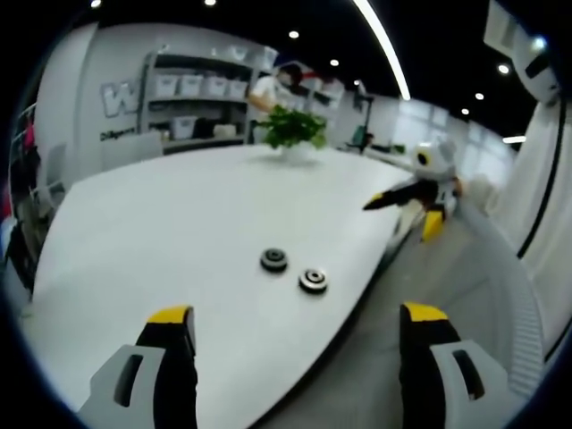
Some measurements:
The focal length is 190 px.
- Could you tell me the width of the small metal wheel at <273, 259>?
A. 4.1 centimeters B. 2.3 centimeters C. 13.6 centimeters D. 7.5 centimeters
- A.
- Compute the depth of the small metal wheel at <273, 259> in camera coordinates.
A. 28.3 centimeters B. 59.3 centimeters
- A.
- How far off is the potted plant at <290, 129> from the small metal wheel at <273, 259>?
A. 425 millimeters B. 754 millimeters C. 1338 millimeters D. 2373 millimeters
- B.
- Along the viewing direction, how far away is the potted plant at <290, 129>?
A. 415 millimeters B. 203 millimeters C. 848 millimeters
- C.
